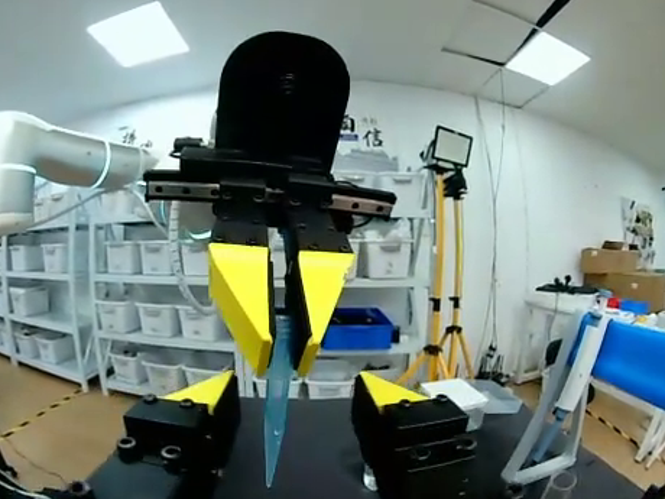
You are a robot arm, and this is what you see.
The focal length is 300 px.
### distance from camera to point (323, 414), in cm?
58.9 centimeters.

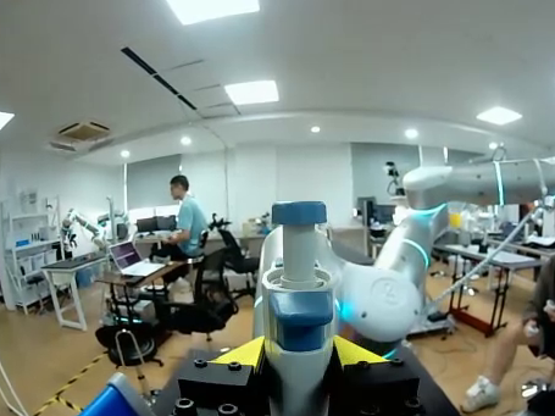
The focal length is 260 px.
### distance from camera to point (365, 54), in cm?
209.5 centimeters.

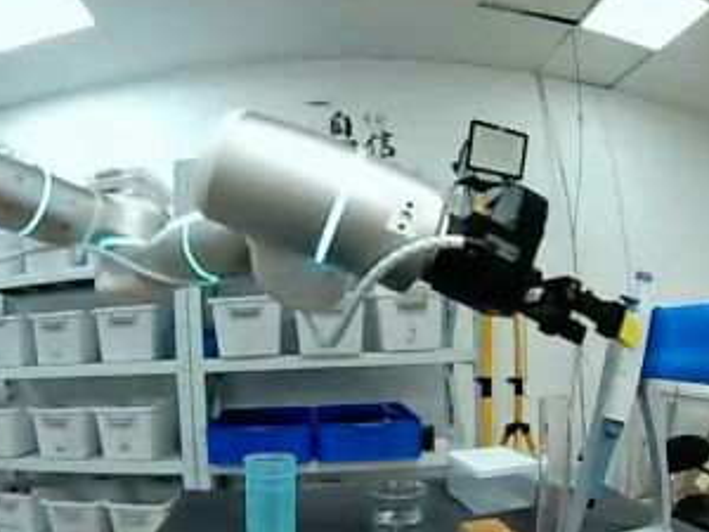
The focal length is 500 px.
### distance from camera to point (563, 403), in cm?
26.4 centimeters.

